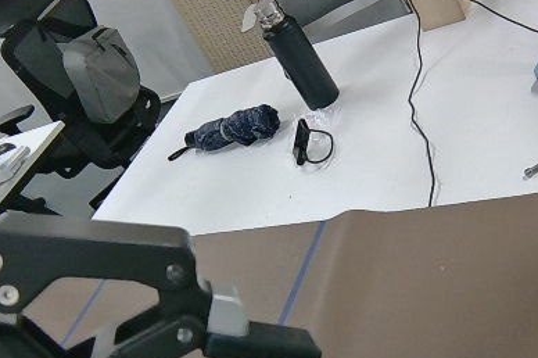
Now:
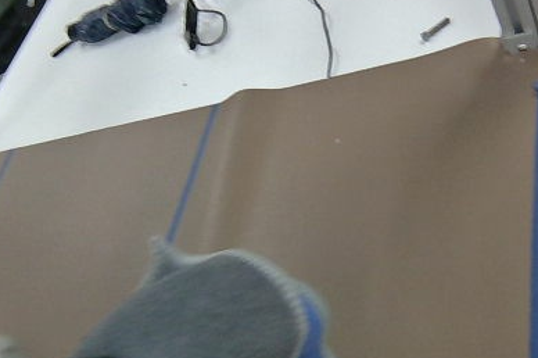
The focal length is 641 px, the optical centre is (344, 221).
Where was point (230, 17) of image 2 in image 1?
[338, 139]
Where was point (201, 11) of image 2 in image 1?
[312, 131]
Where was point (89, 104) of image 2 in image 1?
[198, 207]
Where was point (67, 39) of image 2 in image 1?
[184, 145]
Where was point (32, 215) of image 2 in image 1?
[139, 309]
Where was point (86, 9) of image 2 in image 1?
[205, 120]
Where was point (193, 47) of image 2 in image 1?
[300, 164]
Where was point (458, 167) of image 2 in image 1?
out of view
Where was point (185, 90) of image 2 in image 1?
[290, 203]
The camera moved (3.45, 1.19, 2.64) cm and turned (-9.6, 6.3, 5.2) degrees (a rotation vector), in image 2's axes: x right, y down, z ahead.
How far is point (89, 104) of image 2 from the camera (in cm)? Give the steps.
In image 1: (198, 207)
Lens distortion: small
Without the rotation = (198, 207) rotated by (9.6, -6.3, -5.2) degrees = (113, 113)
Disparity in x = 113 − 89 = 24 px
Pixels from centre = 113 − 344 = -231 px
Depth = (focal length × move right − pixels from centre × move ahead) ÷ disparity = (641 × 3.45 − (-231) × 2.64) ÷ 24 = (2211.45 − (-609.84)) ÷ 24 = 2821.29 ÷ 24 = 117.6 cm
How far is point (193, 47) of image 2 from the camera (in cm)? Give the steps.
In image 1: (300, 164)
Lens distortion: small
Without the rotation = (300, 164) rotated by (9.6, -6.3, -5.2) degrees = (216, 59)
Disparity in x = 216 − 193 = 23 px
Pixels from centre = 216 − 344 = -128 px
Depth = (focal length × move right − pixels from centre × move ahead) ÷ disparity = (641 × 3.45 − (-128) × 2.64) ÷ 23 = (2211.45 − (-337.92)) ÷ 23 = 2549.37 ÷ 23 = 110.8 cm
